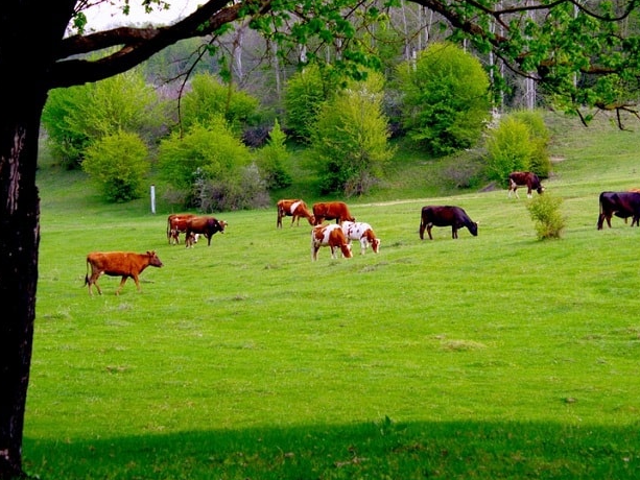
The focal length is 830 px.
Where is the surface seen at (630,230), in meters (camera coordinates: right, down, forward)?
(12.04, -0.39, 32.29)

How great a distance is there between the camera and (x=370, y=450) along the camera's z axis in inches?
360

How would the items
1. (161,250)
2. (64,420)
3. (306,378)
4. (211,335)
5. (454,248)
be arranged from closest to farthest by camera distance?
(64,420), (306,378), (211,335), (454,248), (161,250)

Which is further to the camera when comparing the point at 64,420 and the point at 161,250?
the point at 161,250

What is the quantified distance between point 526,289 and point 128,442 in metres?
17.1

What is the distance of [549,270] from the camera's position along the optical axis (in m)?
27.1

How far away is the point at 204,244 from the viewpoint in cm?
4536

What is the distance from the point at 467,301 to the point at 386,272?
5.99 metres

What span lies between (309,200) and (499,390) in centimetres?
6451

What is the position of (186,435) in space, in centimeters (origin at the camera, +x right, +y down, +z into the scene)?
(-173, 254, 1080)

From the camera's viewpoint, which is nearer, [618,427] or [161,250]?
[618,427]

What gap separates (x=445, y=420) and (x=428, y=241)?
25035 millimetres

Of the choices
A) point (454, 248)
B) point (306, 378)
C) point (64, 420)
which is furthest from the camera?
point (454, 248)

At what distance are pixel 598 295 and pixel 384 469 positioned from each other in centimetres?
1695

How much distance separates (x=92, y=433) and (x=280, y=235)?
33.8m

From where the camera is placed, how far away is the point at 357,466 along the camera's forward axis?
830 centimetres

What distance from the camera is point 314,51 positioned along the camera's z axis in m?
10.2

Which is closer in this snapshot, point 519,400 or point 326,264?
point 519,400

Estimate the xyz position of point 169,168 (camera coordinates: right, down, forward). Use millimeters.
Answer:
(-14348, -6827, 79440)

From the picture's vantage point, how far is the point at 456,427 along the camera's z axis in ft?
34.9

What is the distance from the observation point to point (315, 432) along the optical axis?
34.9 ft

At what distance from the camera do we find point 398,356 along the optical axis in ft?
63.9

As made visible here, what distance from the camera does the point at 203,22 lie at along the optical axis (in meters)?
7.65
